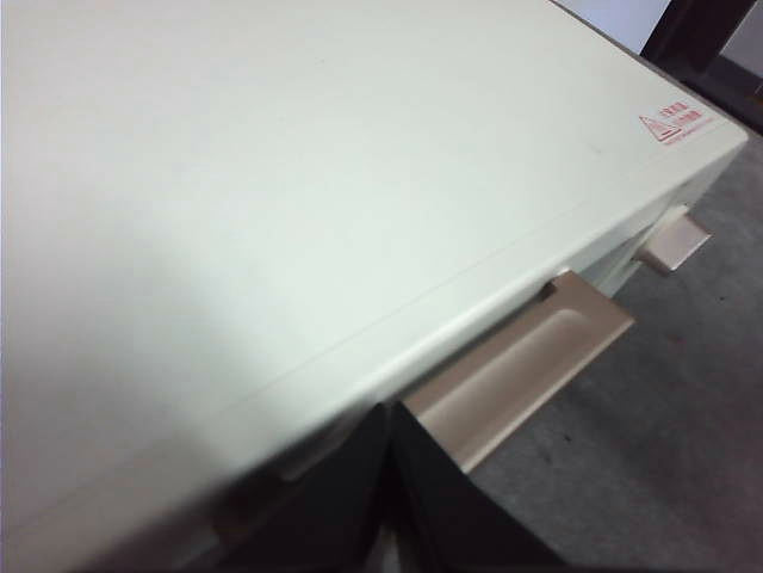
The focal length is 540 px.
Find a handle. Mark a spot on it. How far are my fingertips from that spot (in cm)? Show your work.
Where the fingertips would meet: at (394, 417), depth ≈ 12.3 cm
Handle: at (525, 364), depth ≈ 15.3 cm
Ahead = object depth - fingertip depth = 15.3 - 12.3 = 3.0 cm
Right of the fingertips ≈ 3.7 cm
Down from the fingertips ≈ -0.8 cm
Straight-line distance = √(ahead² + right² + down²) = √(3.0² + 3.7² + (-0.8)²) = 4.8 cm
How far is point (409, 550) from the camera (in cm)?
9.3
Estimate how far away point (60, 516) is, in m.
0.096
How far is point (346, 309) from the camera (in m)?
0.135
